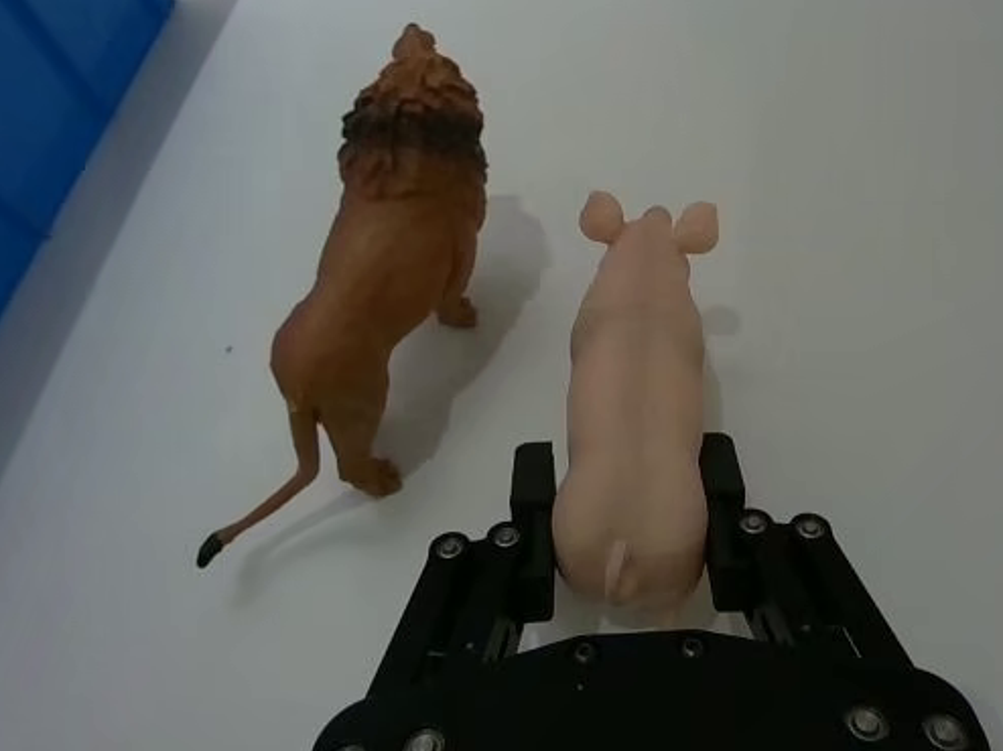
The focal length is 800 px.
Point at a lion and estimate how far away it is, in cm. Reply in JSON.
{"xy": [392, 258], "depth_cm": 17.1}
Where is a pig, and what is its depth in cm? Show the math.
Position in the image: (636, 352)
Opposite edges: (569, 394), (703, 406)
Apparent size = sqrt((703 - 569)^2 + (406 - 394)^2) = 135 px
True size ≈ 2.8 cm
Depth = focal length * true size / apparent size = 800 * 2.8 / 135 = 16.6 cm
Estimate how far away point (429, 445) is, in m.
0.199
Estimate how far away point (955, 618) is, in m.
0.179
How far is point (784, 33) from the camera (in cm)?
27.6
